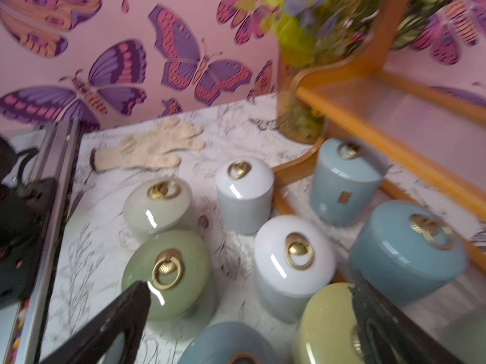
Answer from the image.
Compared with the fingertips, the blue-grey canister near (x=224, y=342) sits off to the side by 1.7 cm left.
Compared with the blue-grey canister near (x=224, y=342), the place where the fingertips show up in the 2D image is higher.
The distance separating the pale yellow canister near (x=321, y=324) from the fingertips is 8.4 cm.
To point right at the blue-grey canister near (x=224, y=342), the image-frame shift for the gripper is down.
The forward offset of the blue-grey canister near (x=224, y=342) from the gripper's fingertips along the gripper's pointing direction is 1.6 cm.
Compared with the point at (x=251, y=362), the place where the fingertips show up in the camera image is higher.
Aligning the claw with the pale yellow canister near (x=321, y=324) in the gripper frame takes 4.9 cm right and 6.4 cm down.
